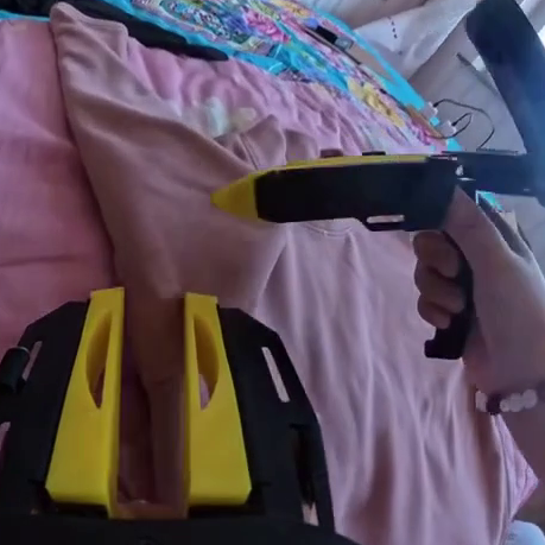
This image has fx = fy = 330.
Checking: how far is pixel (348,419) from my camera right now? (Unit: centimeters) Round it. Roughly 25cm.
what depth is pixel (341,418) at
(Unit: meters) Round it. Looks like 0.25m.
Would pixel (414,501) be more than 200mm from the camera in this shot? yes
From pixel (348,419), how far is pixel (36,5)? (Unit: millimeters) Somewhere around 672mm.
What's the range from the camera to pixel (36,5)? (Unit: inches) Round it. Looks like 13in.
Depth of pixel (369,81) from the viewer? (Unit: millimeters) I'd estimate 980mm.
